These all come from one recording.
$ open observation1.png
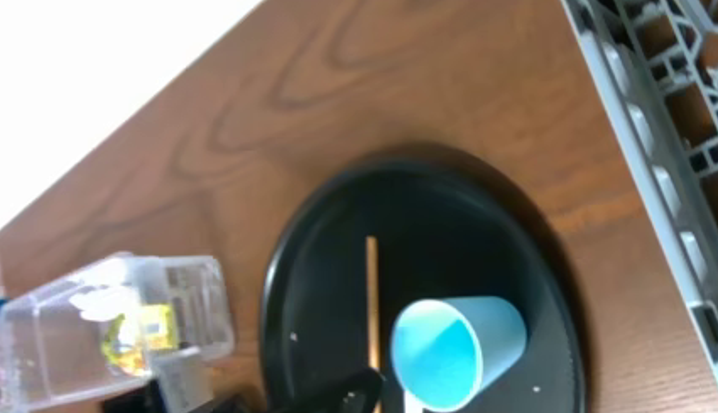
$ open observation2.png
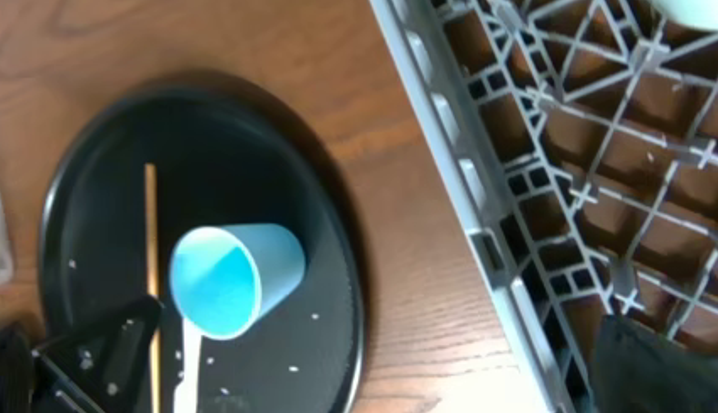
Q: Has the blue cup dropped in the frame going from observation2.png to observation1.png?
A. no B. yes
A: B.
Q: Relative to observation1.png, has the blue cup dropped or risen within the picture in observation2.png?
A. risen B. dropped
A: A.
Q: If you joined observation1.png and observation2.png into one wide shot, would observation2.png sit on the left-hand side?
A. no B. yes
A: A.
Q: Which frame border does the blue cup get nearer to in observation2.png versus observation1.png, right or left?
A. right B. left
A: B.
